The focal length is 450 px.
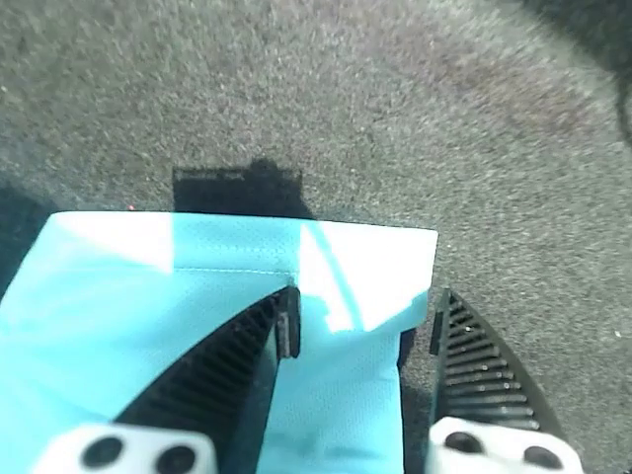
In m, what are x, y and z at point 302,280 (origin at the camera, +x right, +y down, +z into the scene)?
(-0.003, 0.015, 0.137)

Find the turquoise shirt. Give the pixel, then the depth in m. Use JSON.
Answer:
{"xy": [227, 296], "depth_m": 0.138}

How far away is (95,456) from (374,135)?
10.8 cm

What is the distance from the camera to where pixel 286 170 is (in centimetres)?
14.2

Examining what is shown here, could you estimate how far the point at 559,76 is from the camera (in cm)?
13.2

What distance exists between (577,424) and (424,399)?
0.060 m

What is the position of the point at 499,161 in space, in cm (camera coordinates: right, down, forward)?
(5.8, -2.2, 13.9)

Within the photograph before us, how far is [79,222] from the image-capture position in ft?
0.453

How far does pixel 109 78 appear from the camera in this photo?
0.444 feet

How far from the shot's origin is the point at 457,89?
0.134 meters

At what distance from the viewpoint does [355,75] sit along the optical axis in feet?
0.437

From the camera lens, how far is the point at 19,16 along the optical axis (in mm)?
130

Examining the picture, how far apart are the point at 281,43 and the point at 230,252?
0.063 meters

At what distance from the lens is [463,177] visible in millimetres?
141

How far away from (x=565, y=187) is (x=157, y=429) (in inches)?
5.21
